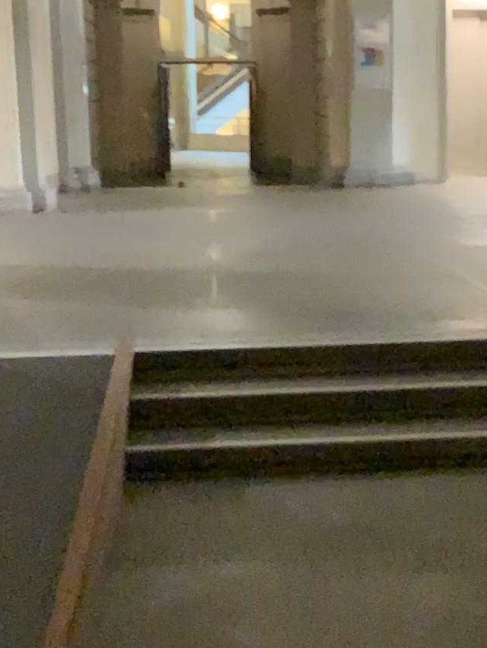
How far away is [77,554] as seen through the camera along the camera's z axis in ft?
12.2

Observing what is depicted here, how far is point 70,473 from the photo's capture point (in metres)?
4.29

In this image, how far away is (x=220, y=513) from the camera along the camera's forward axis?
4673mm

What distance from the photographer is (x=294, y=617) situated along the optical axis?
372cm
